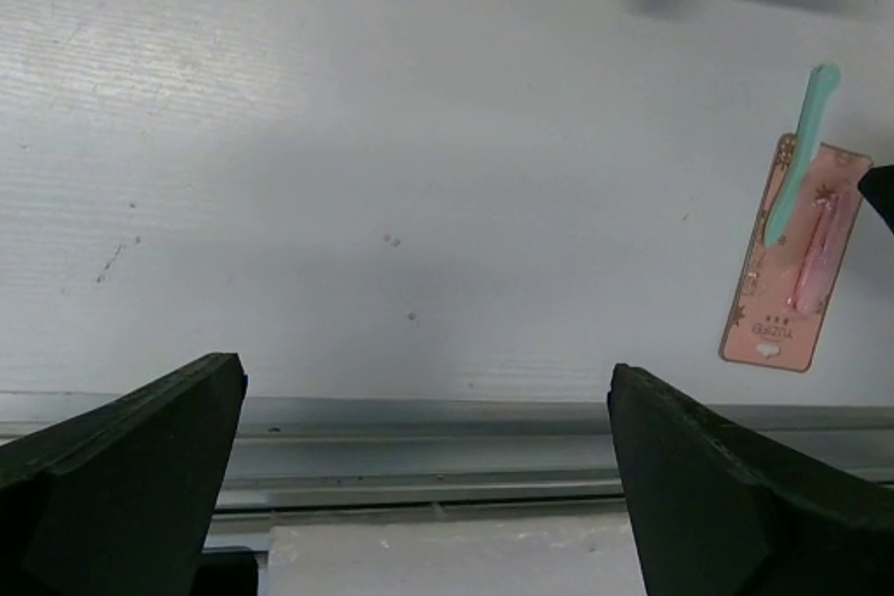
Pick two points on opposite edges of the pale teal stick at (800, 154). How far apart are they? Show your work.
True size ≈ 10.5 cm
Endpoints: (771, 244), (830, 63)
Size in pixels = √((830 − 771)² + (244 − 63)²) = 190 px
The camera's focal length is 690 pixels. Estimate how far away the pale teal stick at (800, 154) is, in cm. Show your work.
Distance = focal length × true size / size in pixels = 690 × 10.5 / 190 = 38.1 cm
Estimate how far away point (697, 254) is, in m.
0.39
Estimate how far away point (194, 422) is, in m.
0.12
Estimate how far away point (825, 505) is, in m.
0.07
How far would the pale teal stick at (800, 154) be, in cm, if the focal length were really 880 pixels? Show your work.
Distance = focal length × true size / size in pixels = 880 × 10.5 / 190 = 48.6 cm
